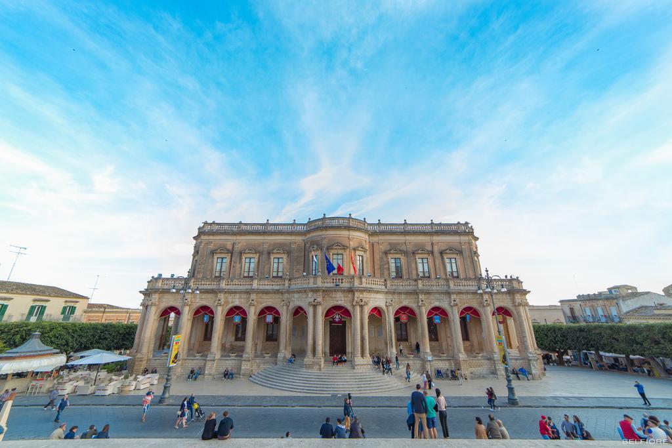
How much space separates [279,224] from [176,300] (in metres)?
14.1

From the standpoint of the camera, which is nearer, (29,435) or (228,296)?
(29,435)

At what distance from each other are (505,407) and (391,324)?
11769mm

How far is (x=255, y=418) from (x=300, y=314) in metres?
15.2

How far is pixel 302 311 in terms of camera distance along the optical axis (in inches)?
1161

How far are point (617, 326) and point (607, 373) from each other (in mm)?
5424

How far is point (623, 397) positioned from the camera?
19.6 metres

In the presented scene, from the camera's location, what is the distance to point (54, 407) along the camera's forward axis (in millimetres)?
17641

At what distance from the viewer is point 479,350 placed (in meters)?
30.4

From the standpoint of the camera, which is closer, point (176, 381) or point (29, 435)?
point (29, 435)

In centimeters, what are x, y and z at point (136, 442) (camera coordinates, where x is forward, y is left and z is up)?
(623, 449, -493)

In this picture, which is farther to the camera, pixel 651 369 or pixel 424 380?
pixel 651 369

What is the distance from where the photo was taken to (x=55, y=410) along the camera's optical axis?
17.2 metres

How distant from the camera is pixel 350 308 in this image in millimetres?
26984

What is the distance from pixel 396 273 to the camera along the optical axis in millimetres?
33906

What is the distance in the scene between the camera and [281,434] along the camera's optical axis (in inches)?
527

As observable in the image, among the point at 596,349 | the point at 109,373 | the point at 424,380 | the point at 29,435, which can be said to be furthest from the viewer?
the point at 596,349

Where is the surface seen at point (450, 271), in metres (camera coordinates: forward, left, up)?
(33.88, -14.05, -5.88)

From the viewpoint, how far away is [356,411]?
17234 mm

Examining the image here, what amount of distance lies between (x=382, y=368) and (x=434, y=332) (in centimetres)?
953

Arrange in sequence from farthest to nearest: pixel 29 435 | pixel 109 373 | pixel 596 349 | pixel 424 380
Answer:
pixel 596 349, pixel 109 373, pixel 424 380, pixel 29 435

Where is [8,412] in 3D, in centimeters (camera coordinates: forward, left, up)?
(804, 955, -548)

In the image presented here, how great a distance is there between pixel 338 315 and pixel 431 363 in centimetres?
1003
